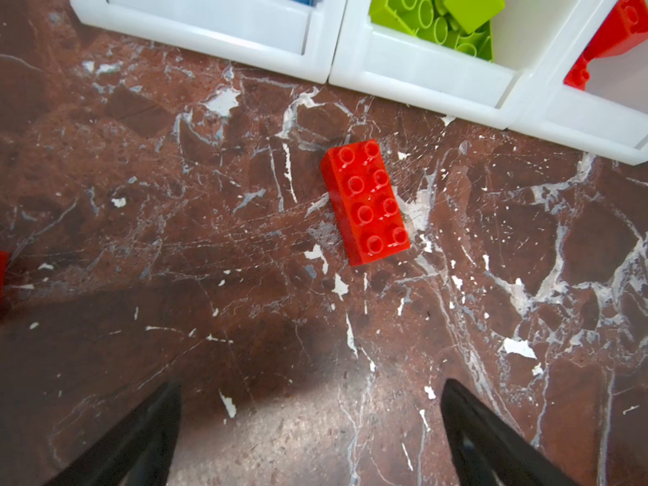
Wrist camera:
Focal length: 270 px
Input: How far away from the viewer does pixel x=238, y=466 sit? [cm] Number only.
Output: 13.5
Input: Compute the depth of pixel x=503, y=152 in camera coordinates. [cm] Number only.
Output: 21.3
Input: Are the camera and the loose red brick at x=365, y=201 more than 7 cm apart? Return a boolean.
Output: True
